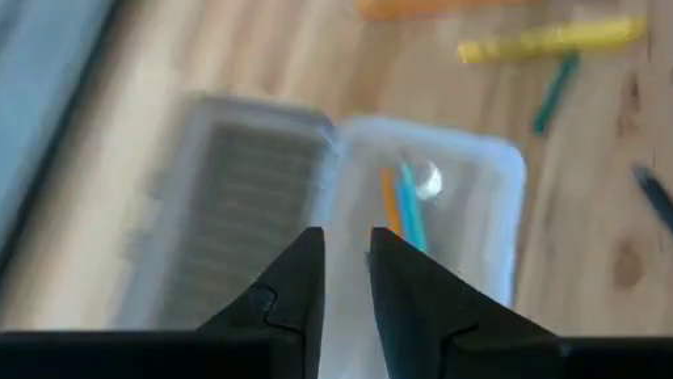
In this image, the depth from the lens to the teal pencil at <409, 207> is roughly thirteen inches.
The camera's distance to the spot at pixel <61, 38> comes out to fifty-seven inches.
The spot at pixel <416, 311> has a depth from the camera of three inches.
